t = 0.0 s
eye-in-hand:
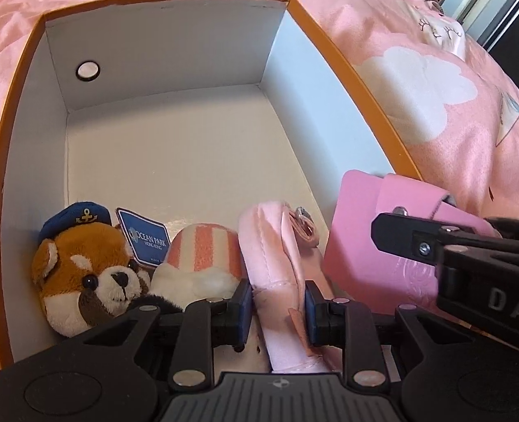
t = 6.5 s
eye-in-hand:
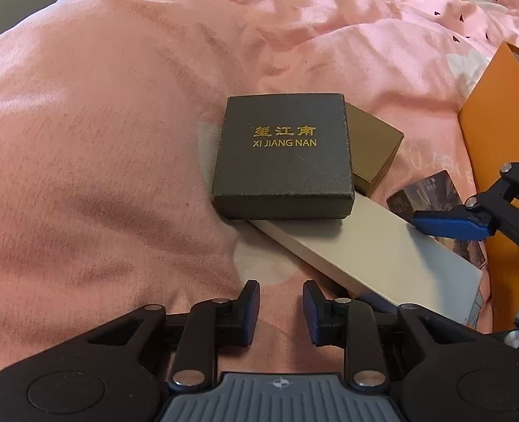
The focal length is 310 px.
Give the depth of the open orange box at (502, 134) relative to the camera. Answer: 19.8 centimetres
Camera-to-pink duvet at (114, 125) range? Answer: 11.2 centimetres
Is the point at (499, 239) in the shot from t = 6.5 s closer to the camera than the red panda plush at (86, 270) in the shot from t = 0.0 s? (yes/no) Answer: No
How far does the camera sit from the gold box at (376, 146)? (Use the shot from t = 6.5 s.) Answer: 19.9 centimetres
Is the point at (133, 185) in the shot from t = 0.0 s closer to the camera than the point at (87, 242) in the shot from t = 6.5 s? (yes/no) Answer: No
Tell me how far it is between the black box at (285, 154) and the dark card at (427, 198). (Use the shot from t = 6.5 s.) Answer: 12.3 centimetres
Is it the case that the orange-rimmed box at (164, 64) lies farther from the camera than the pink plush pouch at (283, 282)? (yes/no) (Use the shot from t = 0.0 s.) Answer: Yes
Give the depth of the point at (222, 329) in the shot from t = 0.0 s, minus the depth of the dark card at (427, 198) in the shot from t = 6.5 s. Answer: -10.6 centimetres
